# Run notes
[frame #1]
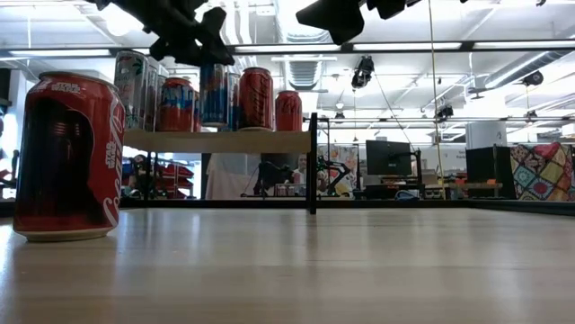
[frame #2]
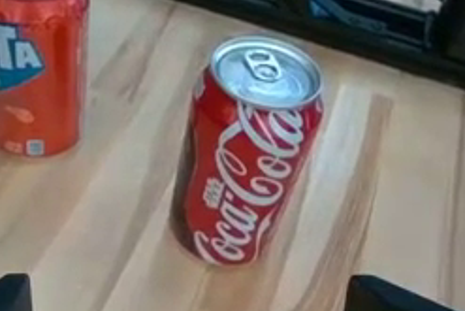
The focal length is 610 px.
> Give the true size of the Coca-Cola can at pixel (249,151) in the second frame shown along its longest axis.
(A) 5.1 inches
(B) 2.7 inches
(A)
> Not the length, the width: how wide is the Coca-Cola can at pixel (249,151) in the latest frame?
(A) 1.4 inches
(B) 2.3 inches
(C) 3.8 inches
(B)
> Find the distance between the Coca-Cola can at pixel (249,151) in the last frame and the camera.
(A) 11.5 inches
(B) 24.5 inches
(A)
